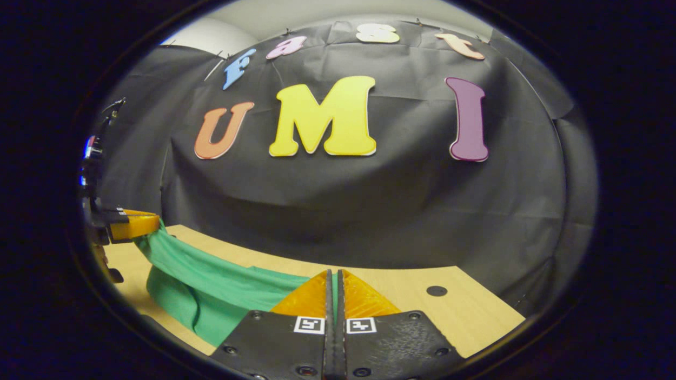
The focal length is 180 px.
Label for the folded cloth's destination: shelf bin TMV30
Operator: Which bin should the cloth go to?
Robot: Bin TMV30
Operator: What distance is pixel [297, 94] from the camera at?
Robot: ~20 inches
Operator: How far is pixel [301, 184] from me, looking through this camera?
Robot: ~20 inches
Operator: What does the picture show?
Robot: A gripper with orange fingers and another at the left hold a green cloth over a light wooden table, with colourful letters on a black backdrop behind.
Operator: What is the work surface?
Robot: A light wooden tabletop
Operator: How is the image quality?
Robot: It's a fairly clear, adequately lit fisheye view with dark edges and slight softness.
Operator: Say which is more distant from the camera: pixel [230, 104] or pixel [388, 100].
Robot: pixel [230, 104]
Operator: Which lies at a shorter distance from the camera: pixel [319, 214] or the counter @ [424, 306]?
Robot: the counter @ [424, 306]
